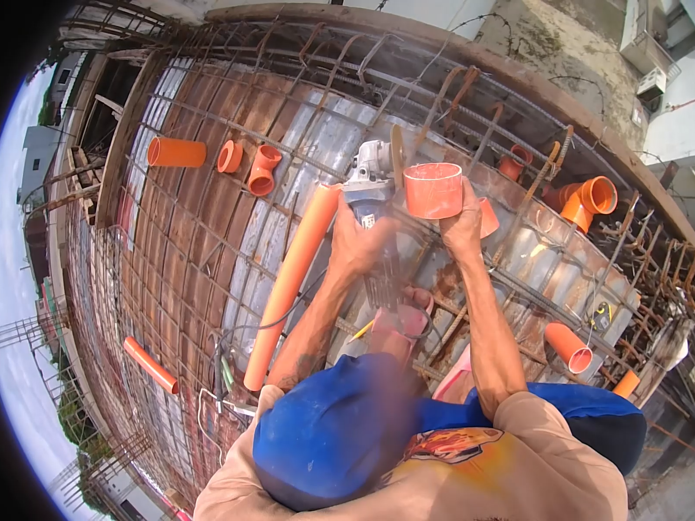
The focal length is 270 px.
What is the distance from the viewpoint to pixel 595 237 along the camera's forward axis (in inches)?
22.19

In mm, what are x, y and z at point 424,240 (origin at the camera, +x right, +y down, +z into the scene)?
(163, -43, 551)

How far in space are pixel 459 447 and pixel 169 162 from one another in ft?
3.04

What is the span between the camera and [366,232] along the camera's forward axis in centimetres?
35.0

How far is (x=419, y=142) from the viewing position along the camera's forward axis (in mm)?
496

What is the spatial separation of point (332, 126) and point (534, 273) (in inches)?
23.28

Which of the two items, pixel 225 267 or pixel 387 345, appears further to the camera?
pixel 225 267

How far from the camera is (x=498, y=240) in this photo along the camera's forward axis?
0.50 metres

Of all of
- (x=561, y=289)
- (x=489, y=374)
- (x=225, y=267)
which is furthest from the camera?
(x=225, y=267)

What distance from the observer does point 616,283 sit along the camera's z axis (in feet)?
1.37

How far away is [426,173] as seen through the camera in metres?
0.38

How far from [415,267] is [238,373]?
0.72 m

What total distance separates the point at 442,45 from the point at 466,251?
479mm

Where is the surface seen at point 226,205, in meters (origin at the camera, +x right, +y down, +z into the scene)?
(-0.372, -0.166, 0.744)

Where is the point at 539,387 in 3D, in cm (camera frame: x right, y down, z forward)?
(30.7, 21.3, 31.8)

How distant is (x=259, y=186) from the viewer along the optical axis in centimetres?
65.4

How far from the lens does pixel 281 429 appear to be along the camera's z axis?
0.576 ft

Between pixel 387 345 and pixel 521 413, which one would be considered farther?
pixel 387 345

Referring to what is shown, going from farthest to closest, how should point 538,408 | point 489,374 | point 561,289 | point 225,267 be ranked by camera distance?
point 225,267
point 561,289
point 489,374
point 538,408

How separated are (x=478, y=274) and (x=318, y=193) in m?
0.33

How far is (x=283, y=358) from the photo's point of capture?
0.35m

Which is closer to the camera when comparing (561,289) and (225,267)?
(561,289)

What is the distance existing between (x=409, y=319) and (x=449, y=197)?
292 mm
